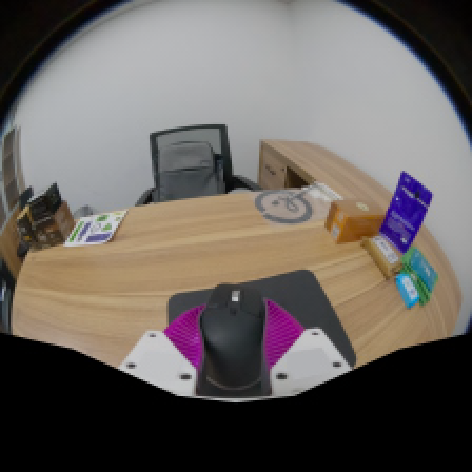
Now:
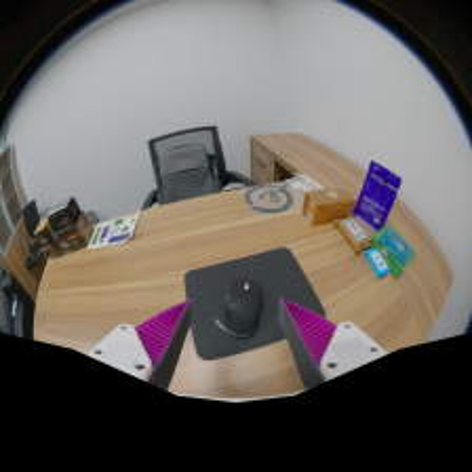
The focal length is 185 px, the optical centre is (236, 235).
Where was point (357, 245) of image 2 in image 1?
[389, 269]
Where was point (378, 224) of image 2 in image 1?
[405, 244]
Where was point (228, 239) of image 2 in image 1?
[232, 252]
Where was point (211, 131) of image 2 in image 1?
[220, 130]
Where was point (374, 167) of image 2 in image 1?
[404, 179]
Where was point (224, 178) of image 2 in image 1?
[229, 181]
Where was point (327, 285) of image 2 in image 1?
[358, 321]
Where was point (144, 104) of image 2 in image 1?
[152, 98]
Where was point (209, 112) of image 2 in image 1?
[219, 113]
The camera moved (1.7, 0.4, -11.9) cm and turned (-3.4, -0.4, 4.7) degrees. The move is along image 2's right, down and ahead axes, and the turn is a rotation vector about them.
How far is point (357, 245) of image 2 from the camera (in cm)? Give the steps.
In image 1: (389, 269)
Lens distortion: too large to triangulate
Depth by eye ~ 39.7 cm
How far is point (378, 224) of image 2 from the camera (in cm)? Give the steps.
In image 1: (405, 244)
Lens distortion: too large to triangulate
Depth by eye ~ 45.0 cm
